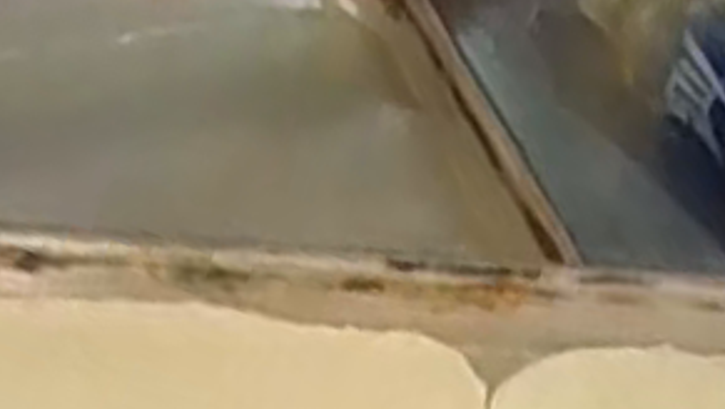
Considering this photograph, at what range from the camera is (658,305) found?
468mm

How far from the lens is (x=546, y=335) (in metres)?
0.472

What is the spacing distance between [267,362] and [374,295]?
37 millimetres

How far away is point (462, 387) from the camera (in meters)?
0.462

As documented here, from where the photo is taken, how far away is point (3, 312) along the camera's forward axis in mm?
473

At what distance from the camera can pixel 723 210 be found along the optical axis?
0.774m

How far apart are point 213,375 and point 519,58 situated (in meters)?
0.437

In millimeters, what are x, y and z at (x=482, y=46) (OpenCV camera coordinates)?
(66, -87, 881)

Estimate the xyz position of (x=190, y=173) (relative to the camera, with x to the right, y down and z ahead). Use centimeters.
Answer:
(-6.6, -1.2, 62.1)

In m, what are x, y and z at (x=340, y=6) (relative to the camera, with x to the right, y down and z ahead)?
(-0.009, -0.079, 0.642)

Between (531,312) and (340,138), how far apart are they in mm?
167

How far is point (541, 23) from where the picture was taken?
88.7 centimetres

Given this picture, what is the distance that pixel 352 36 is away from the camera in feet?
2.081

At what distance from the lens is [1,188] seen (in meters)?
0.614

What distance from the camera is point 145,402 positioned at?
46.1cm

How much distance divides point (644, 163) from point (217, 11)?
267 millimetres

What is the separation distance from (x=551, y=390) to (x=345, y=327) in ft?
0.209

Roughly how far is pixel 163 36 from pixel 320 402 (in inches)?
8.55
